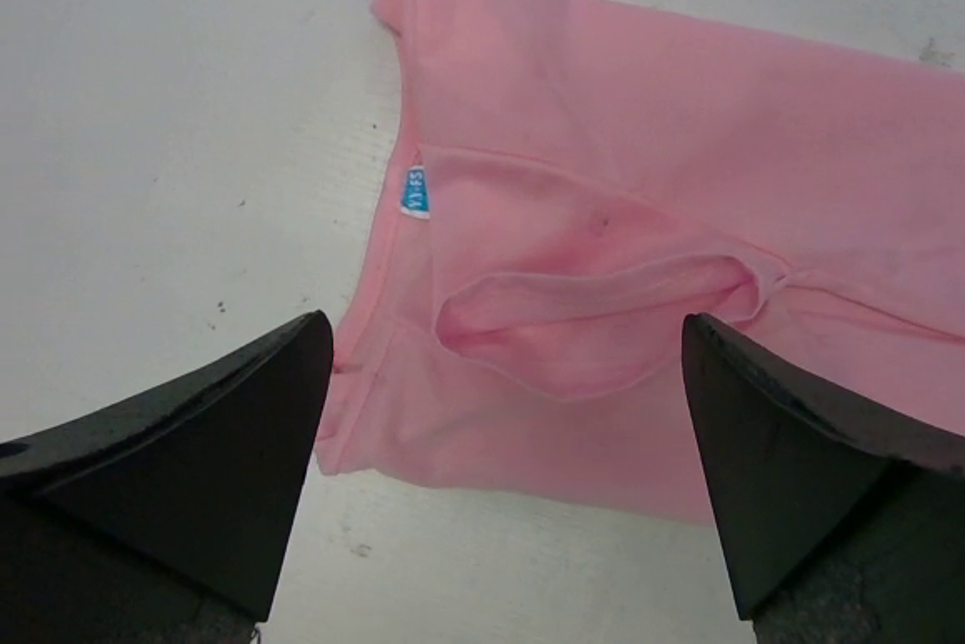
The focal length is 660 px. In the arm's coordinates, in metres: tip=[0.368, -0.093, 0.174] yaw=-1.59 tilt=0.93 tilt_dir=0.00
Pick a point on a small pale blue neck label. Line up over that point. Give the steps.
Small pale blue neck label: pixel (415, 191)
Where the gripper would land: (533, 304)
Offset right in the image ≈ -0.057 m
Offset up in the image ≈ 0.054 m
Image right, in the arm's axes = (cos(yaw), sin(yaw)) = (cos(-1.59), sin(-1.59)) = (-0.019, -1.000)
Image up, in the arm's axes = (-sin(yaw), cos(yaw)) = (1.000, -0.019)
Move = offset right × image right + offset up × image up = -0.057 × (-0.019, -1.000) + 0.054 × (1.000, -0.019) = (0.055, 0.056) m
Target = tip + move = (0.368, -0.093) + (0.055, 0.056) = (0.423, -0.037) m
Length of the move = √(0.055² + 0.056²) = 0.078 m
Lined up to begin with (within 0.02 m)? 0.078 ≥ 0.02, so no
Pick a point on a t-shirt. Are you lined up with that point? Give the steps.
T-shirt: pixel (700, 177)
Where the gripper would land: (533, 304)
Offset right in the image ≈ 0.078 m
Offset up in the image ≈ 0.061 m
Image right, in the arm's axes = (cos(yaw), sin(yaw)) = (cos(-1.59), sin(-1.59)) = (-0.019, -1.000)
Image up, in the arm's axes = (-sin(yaw), cos(yaw)) = (1.000, -0.019)
Move = offset right × image right + offset up × image up = 0.078 × (-0.019, -1.000) + 0.061 × (1.000, -0.019) = (0.060, -0.079) m
Target = tip + move = (0.368, -0.093) + (0.060, -0.079) = (0.428, -0.172) m
Length of the move = √(0.060² + (-0.079)²) = 0.099 m
Lined up (within 0.02 m)? 0.099 ≥ 0.02, so no
